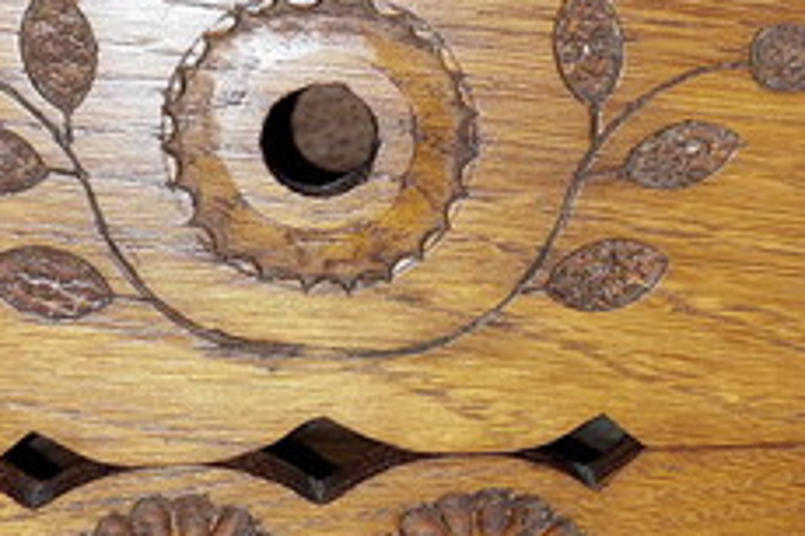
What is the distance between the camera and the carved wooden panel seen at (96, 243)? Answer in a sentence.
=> The camera depth at the carved wooden panel seen at (96, 243) is 14.7 inches.
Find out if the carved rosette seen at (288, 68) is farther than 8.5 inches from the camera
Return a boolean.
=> True
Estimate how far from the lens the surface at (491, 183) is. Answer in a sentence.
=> In this image, the depth of the surface at (491, 183) is roughly 14.9 inches.
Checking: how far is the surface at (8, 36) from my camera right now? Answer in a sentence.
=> From where the picture was taken, the surface at (8, 36) is about 14.5 inches away.
